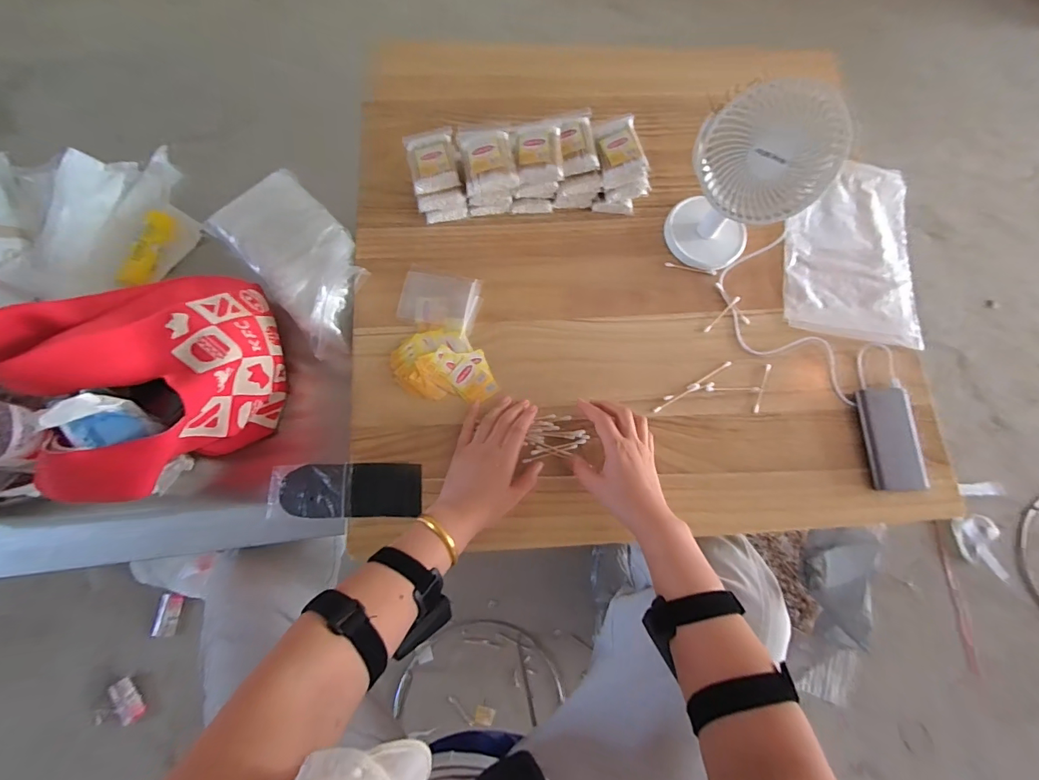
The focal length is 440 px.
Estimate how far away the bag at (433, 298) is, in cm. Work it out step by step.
Edges: (399, 296), (478, 308)
Actual span ≈ 10.8 cm
Apparent span = √((478 − 399)² + (308 − 296)²) = 80 px
Distance from the camera = focal length × actual span ÷ apparent span = 440 × 10.8 ÷ 80 = 59.4 cm
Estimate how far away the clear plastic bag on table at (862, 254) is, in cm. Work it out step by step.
Edges: (853, 161), (854, 339)
Actual span ≈ 26.6 cm
Apparent span = √((854 − 853)² + (339 − 161)²) = 178 px
Distance from the camera = focal length × actual span ÷ apparent span = 440 × 26.6 ÷ 178 = 65.8 cm
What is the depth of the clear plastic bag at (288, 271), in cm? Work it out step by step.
Edges: (220, 208), (347, 351)
Actual span ≈ 26.1 cm
Apparent span = √((347 − 220)² + (351 − 208)²) = 191 px
Distance from the camera = focal length × actual span ÷ apparent span = 440 × 26.1 ÷ 191 = 60.1 cm
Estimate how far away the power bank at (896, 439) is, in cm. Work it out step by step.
Edges: (880, 386), (902, 491)
Actual span ≈ 14.1 cm
Apparent span = √((902 − 880)² + (491 − 386)²) = 107 px
Distance from the camera = focal length × actual span ÷ apparent span = 440 × 14.1 ÷ 107 = 58.0 cm
